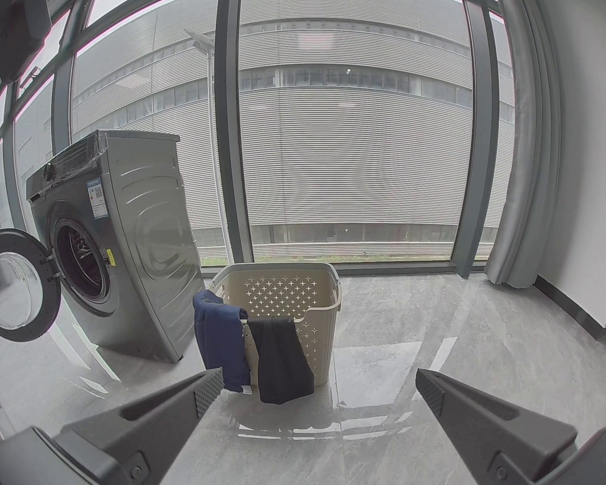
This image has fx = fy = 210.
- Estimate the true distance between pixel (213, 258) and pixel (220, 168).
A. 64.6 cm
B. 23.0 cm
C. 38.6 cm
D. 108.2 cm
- A. 64.6 cm
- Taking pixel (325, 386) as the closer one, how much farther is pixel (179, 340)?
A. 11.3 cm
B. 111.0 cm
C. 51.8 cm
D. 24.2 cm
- A. 11.3 cm
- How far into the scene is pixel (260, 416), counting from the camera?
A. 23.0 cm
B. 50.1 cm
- B. 50.1 cm
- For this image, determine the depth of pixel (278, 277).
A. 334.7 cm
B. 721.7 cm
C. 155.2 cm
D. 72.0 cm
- D. 72.0 cm
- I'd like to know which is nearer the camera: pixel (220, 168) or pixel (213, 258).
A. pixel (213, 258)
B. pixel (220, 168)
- B. pixel (220, 168)
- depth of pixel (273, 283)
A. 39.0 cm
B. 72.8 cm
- B. 72.8 cm
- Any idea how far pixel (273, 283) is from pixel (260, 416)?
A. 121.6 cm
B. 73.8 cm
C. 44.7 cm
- C. 44.7 cm
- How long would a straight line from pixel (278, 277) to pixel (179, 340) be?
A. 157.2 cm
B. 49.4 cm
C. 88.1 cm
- B. 49.4 cm
